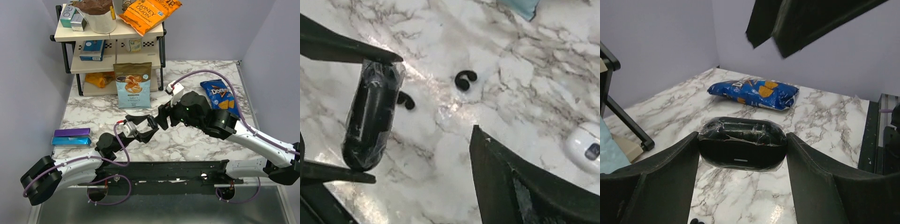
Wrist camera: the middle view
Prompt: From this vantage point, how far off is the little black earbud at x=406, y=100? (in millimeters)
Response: I'd estimate 443 mm.

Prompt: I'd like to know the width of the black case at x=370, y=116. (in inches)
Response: My estimate is 1.0 in.

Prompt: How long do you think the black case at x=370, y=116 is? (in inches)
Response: Approximately 2.4 in.

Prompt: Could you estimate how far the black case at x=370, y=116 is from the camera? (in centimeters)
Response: Depth: 20.5 cm.

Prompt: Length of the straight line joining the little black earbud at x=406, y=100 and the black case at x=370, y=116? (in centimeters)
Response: My estimate is 23.9 cm.

